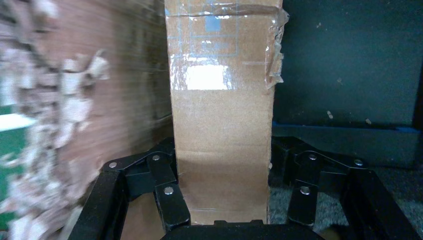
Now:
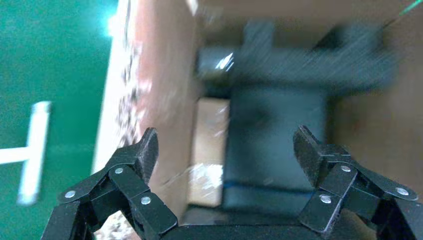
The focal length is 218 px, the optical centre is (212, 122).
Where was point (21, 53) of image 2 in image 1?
out of view
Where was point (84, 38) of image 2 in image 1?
out of view
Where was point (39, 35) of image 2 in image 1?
out of view
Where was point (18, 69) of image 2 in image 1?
out of view
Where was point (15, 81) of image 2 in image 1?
out of view
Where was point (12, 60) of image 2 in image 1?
out of view
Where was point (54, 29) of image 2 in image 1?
out of view
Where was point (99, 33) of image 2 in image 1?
out of view
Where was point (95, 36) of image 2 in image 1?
out of view
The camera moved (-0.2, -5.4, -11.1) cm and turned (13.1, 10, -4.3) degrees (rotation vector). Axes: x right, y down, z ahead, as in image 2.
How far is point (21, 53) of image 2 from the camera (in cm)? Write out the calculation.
In image 1: out of view, so can't triangulate
Estimated depth ~ 38.5 cm
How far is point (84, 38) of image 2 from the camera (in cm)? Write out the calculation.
In image 1: out of view, so can't triangulate
Estimated depth ~ 37.3 cm
